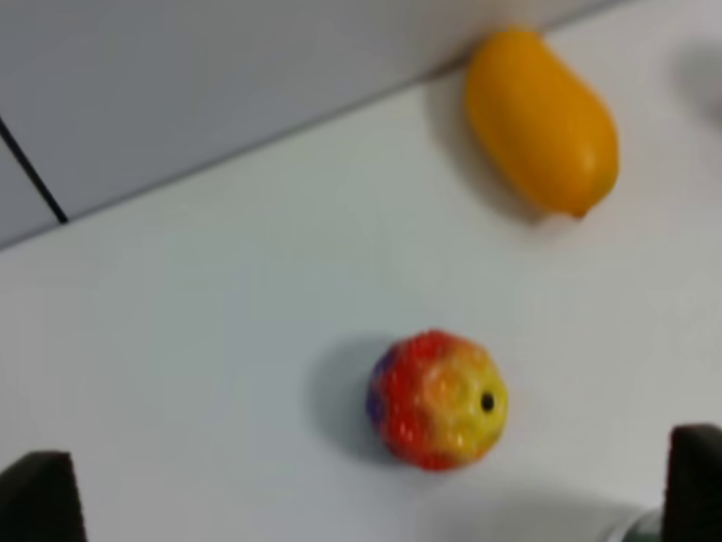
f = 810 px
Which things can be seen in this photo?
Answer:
A multicoloured bumpy ball, an orange-yellow fruit-shaped object, a pale surface, dark gripper tips and part of an object at the bottom right edge.
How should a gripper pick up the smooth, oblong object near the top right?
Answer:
Gently, gripping across its narrower sides.
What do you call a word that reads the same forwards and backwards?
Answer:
A palindrome.
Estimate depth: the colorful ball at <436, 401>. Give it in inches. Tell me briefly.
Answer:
14.5 in from the camera.
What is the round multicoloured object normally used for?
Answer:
It looks like a toy ball, normally used for playing, such as throwing or bouncing.
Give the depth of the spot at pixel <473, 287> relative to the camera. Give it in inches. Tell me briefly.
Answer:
Roughly 18.1 in from the viewpoint.
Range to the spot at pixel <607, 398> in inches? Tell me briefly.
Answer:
Estimated at 17.5 in.
